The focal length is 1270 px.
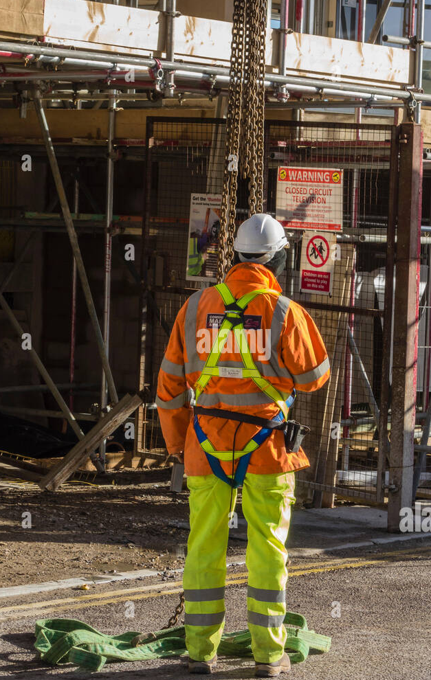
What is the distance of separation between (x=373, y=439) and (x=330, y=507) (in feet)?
3.66

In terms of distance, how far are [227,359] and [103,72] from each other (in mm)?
3589

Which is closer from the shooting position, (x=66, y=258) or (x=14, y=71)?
(x=14, y=71)

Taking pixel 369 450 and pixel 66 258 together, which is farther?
pixel 66 258

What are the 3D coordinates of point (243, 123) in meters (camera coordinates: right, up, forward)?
(0.17, 1.29, 7.61)

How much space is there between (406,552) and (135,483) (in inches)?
126

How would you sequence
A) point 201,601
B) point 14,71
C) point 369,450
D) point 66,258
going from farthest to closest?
point 66,258, point 369,450, point 14,71, point 201,601

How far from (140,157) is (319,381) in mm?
6859

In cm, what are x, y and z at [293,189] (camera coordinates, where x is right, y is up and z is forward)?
(66, 126, 1071)

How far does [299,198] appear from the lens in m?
10.7

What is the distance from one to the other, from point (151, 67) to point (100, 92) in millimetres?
3035

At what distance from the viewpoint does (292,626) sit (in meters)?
7.23

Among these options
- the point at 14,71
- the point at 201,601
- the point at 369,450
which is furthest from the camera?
the point at 369,450

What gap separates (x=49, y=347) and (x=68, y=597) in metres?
7.54

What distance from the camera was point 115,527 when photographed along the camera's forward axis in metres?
10.1

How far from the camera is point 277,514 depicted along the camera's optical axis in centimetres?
636

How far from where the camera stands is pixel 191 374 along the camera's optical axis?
6.68m

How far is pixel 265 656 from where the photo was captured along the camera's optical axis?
6.44m

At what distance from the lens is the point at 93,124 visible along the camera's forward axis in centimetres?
1318

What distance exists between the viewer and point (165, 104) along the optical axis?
1315 cm

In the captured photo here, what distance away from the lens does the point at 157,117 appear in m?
11.8

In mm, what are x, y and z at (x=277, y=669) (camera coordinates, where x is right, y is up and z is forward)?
(316, -1682, 6453)
